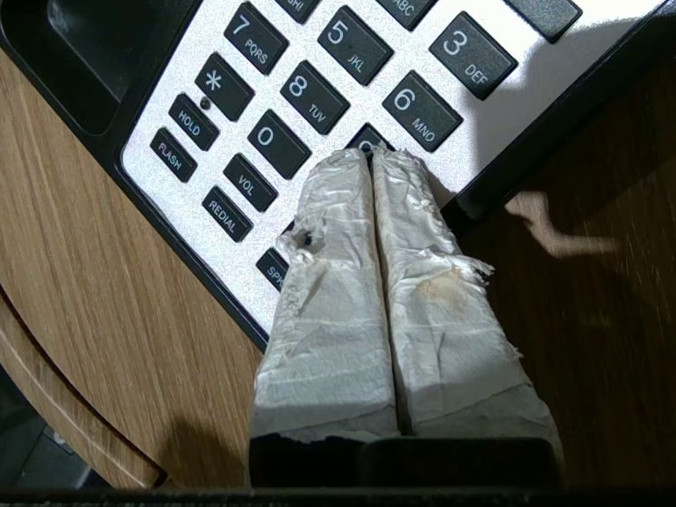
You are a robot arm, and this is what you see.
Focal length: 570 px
Relative to the camera, the grey keys at [336, 41] sits at a depth of 12.0 cm.
The maximum extent of the grey keys at [336, 41] is roughly 1.5 cm.
